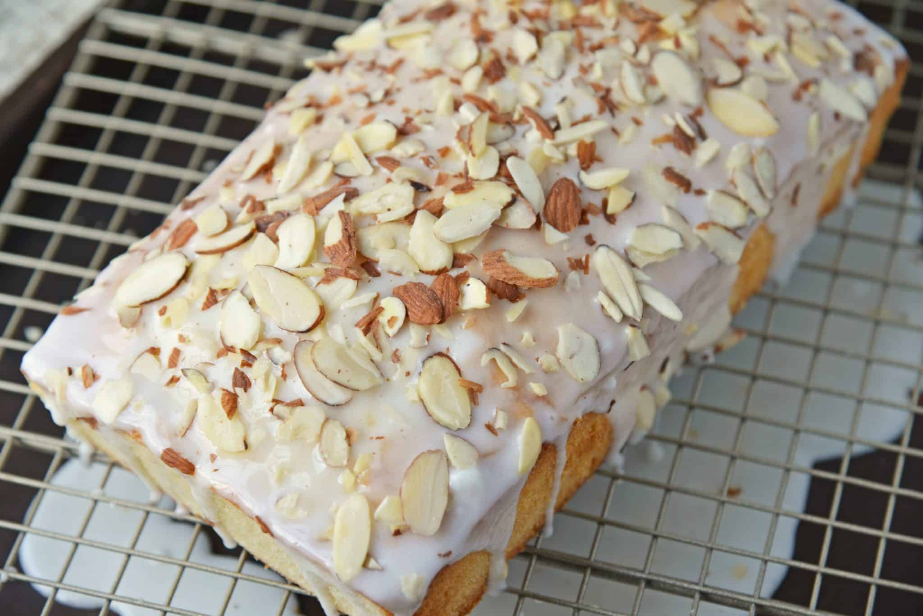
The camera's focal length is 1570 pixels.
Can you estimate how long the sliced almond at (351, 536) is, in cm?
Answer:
1.9 centimetres
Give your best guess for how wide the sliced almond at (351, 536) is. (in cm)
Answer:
0.8 centimetres
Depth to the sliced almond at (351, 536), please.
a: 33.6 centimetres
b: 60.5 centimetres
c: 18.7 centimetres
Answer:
a
